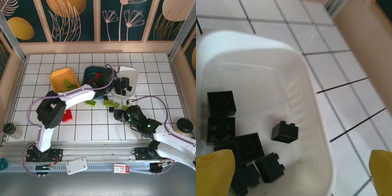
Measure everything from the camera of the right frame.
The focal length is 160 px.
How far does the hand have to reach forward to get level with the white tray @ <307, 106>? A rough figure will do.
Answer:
The remaining forward travel before the fingers are even with the white tray @ <307, 106> is 6 inches.
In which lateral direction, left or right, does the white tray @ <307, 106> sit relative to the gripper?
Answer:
To reach the white tray @ <307, 106>, the hand has to go right.
